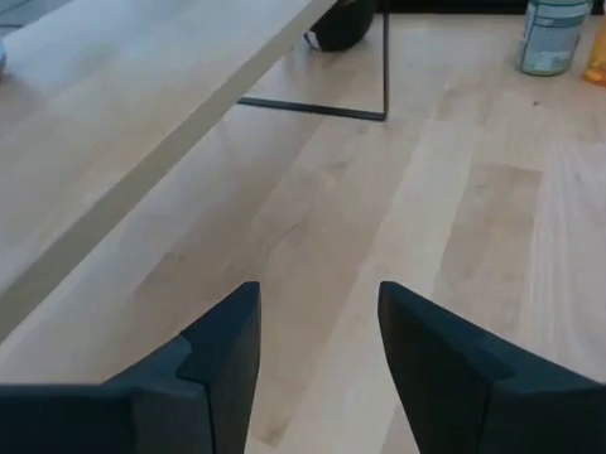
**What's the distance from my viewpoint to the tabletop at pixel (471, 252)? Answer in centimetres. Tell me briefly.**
The estimated depth of the tabletop at pixel (471, 252) from the camera is 26.7 centimetres.

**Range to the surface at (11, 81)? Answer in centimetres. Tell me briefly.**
Measured from the camera, the surface at (11, 81) is 20.2 centimetres away.

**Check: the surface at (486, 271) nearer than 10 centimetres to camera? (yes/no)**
no

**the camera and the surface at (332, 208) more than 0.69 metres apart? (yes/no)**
no

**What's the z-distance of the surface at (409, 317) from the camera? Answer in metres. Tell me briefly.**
Seen from the camera, the surface at (409, 317) lies at a depth of 0.085 metres.

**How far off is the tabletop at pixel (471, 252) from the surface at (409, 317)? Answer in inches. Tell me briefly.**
The 3D distance between the surface at (409, 317) and the tabletop at pixel (471, 252) comes to 7.9 inches.

